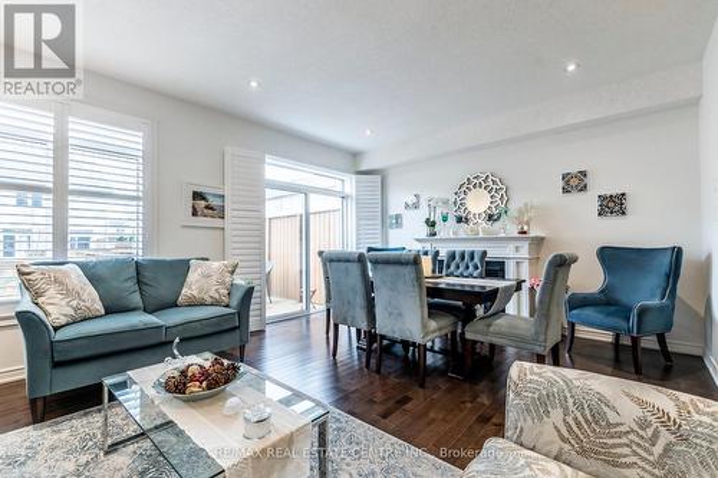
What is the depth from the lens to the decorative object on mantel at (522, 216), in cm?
424.2
